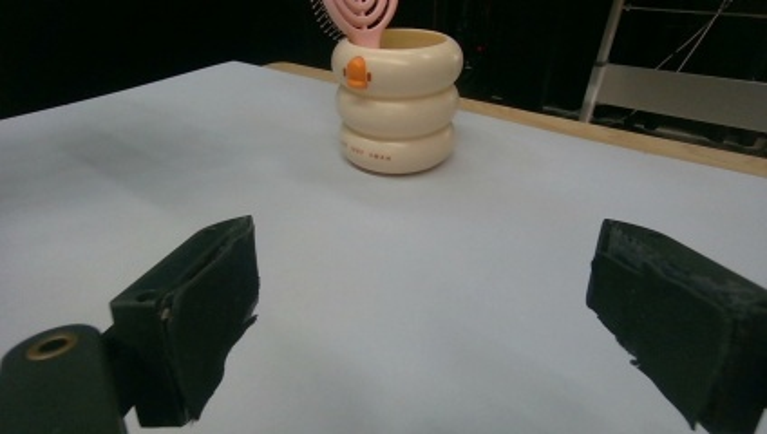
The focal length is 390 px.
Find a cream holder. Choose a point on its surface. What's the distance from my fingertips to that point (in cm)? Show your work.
Where the fingertips would meet: pixel (413, 239), depth ≈ 11.2 cm
Cream holder: pixel (398, 94), depth ≈ 28.5 cm
Forward = object depth - fingertip depth = 28.5 - 11.2 = 17.3 cm
Right of the fingertips ≈ 0.3 cm
Down from the fingertips ≈ -9.5 cm
Distance = √(forward² + right² + down²) = √(17.3² + 0.3² + (-9.5)²) = 19.7 cm
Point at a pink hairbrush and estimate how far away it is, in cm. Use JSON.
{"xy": [359, 18], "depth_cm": 28.3}
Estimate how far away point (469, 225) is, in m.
0.272
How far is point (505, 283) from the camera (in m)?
0.226
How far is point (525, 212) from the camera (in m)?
0.283
